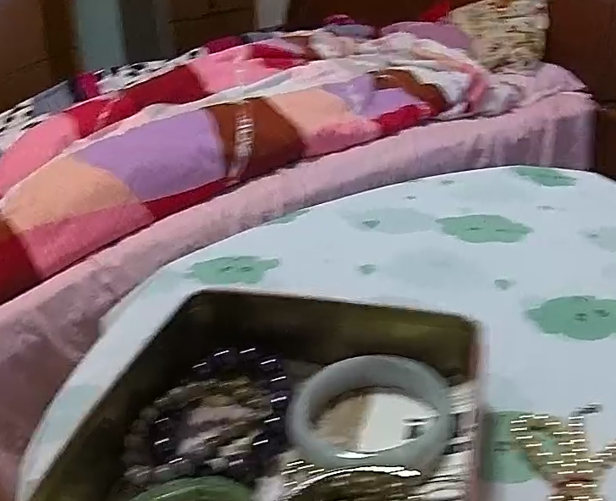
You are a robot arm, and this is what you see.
> Please tell me the depth of point [343, 262] as seen from the camera. In centimeters, please. Leave out the unit.
36.0
> distance camera point [440, 307]
In centimeters, please. Leave out the unit.
30.7
> i need the depth for point [541, 421]
In centimeters, please. Leave out the unit.
21.4
> Distance of point [76, 481] from the lens (centimeters)? Leave out the unit.
17.7
> Quick check: how far is point [611, 22] from point [494, 487] (centimeters)? Leave out the unit.
177.2
> Does point [611, 22] or point [494, 487] sit farther from the camera?
point [611, 22]
> Please give distance of point [76, 481] from point [29, 74]. In centimeters, please. Leave out the unit.
320.3
